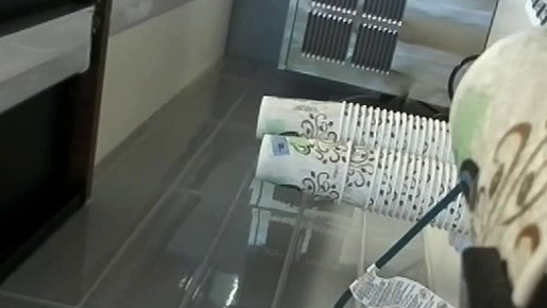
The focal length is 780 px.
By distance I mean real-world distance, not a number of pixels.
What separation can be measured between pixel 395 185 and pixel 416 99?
1.102 metres

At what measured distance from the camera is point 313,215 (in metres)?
1.324

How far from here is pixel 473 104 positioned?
222 millimetres

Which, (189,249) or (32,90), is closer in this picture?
(32,90)

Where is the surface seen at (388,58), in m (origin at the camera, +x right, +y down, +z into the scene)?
(0.312, -0.257, 2.107)

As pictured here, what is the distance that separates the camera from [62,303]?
0.902m

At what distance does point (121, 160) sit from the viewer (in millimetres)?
1379

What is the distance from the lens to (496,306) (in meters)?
0.134

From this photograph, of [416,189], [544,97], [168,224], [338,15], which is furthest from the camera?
[338,15]

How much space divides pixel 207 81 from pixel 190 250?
1019mm

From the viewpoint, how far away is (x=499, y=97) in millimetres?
204

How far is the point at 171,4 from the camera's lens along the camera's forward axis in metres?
1.580

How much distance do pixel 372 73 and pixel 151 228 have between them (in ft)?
3.746

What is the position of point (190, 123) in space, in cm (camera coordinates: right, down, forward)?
(-17.1, -6.2, 168.0)

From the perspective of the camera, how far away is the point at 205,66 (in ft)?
7.196

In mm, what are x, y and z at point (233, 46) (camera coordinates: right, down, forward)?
(-117, -325, 2414)

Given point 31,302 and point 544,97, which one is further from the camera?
point 31,302

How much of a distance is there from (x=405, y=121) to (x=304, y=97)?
3.198ft

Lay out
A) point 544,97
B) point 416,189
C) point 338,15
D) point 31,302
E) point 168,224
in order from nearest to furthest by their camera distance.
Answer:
1. point 544,97
2. point 31,302
3. point 416,189
4. point 168,224
5. point 338,15

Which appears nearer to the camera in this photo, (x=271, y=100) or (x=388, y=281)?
(x=388, y=281)

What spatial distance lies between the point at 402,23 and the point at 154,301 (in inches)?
51.70

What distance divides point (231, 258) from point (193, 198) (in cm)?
20.8

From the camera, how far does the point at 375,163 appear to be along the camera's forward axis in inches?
42.68
